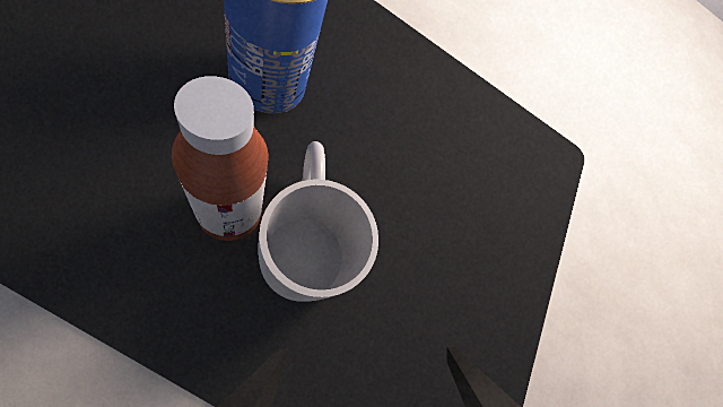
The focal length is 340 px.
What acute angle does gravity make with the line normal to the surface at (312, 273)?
0 deg.

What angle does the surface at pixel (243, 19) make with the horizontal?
90 deg.

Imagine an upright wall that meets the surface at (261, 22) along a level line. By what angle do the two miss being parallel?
0 deg.

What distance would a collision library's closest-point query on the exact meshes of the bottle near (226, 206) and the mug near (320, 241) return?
7 millimeters.

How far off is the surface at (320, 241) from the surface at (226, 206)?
102 millimeters.

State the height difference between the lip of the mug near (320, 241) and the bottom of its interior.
68 millimeters.

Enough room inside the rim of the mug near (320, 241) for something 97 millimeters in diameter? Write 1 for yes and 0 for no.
0

